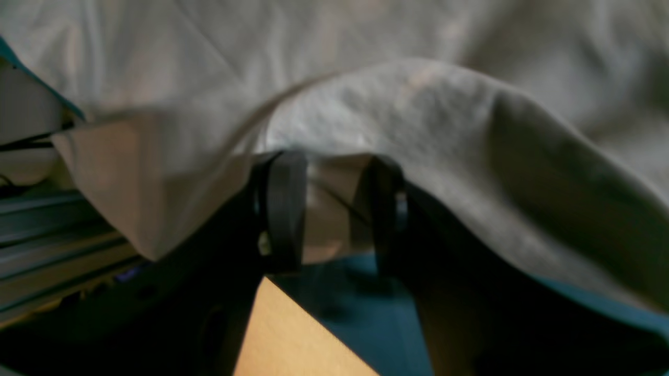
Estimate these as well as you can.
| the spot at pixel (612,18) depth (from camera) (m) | 0.085 |
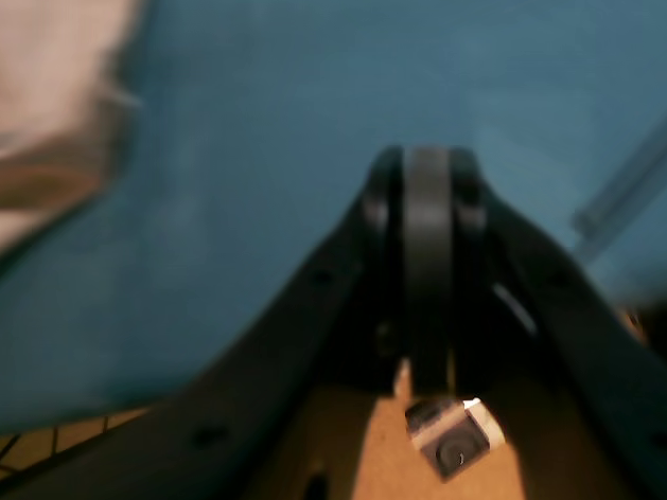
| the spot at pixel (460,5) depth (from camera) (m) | 0.223 |
